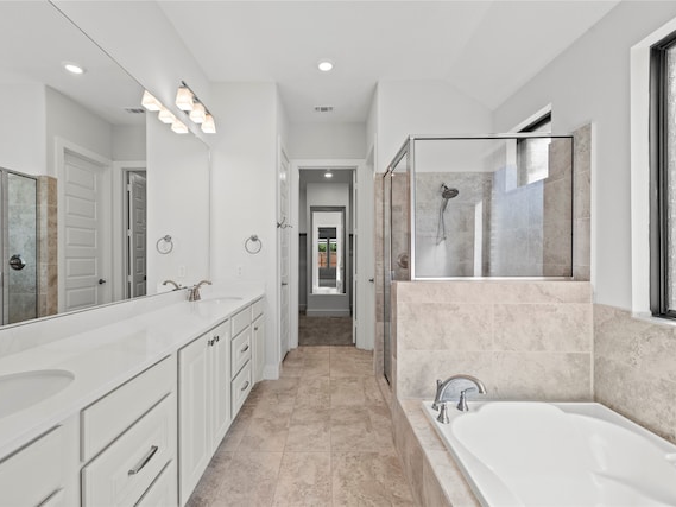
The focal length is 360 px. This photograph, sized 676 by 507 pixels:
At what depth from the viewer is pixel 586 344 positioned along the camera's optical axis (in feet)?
6.59

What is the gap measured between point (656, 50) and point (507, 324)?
1.47 meters

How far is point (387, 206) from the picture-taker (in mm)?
3171

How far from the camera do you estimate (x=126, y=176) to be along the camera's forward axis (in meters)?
1.84

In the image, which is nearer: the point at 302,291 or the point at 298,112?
the point at 298,112

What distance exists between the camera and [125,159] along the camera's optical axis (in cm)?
182

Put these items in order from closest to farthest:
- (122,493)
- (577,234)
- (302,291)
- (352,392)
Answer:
(122,493), (577,234), (352,392), (302,291)

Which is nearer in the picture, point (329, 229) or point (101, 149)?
point (101, 149)

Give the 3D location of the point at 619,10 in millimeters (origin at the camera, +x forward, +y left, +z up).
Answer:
(1813, -1394, 1208)

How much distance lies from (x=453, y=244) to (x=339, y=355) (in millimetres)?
2122

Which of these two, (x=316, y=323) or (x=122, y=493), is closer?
(x=122, y=493)

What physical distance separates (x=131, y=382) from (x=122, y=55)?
68.5 inches

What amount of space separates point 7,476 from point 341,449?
69.7 inches

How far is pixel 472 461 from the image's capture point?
1314mm

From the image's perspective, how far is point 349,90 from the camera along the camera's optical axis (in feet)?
11.1

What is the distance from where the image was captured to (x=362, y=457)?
2.05 meters

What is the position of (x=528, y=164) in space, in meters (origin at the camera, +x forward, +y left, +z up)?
(2.33, -1.22, 0.57)

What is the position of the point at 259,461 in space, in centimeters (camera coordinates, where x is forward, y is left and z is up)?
(199, 45, -117)

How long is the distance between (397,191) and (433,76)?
123cm

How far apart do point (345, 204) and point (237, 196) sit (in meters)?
3.42

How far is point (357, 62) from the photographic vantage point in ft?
9.58

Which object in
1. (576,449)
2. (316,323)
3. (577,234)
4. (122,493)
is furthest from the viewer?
(316,323)

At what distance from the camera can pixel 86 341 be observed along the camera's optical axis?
1393 millimetres
